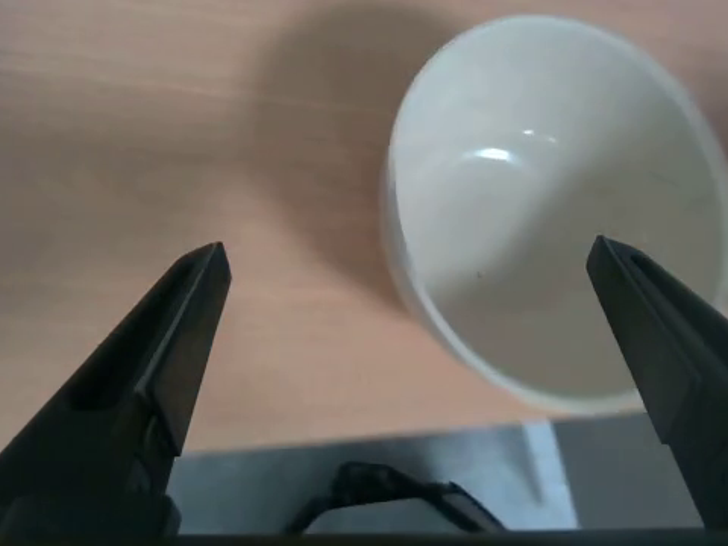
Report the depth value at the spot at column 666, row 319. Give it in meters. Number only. 0.097
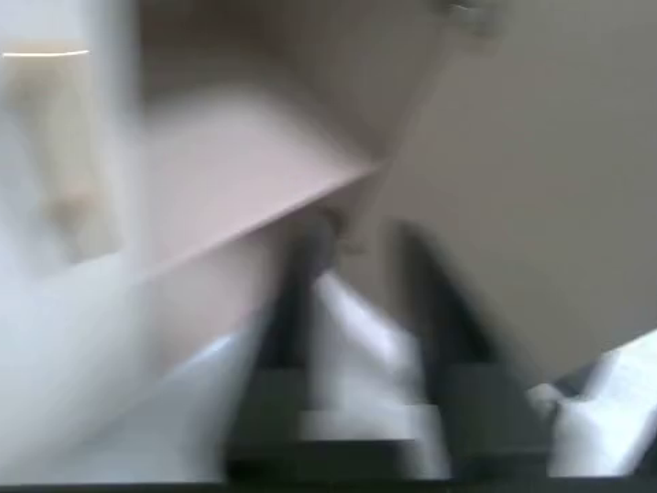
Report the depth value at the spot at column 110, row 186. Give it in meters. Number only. 0.285
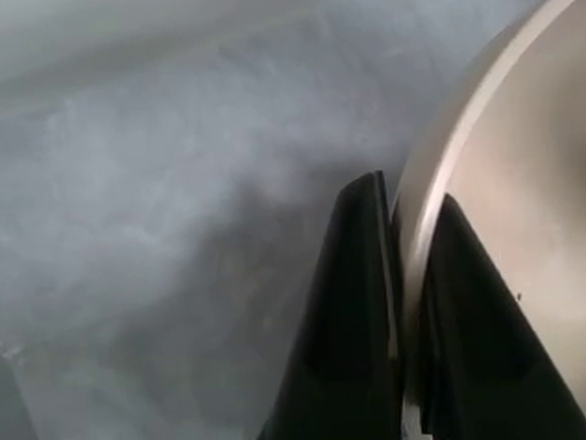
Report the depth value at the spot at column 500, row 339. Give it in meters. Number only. 0.072
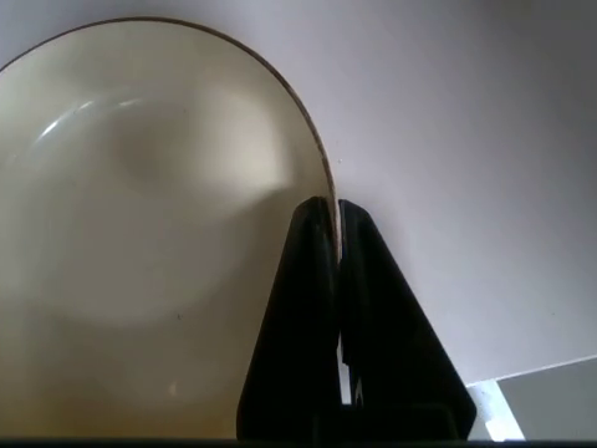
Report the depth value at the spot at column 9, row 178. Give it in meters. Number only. 0.152
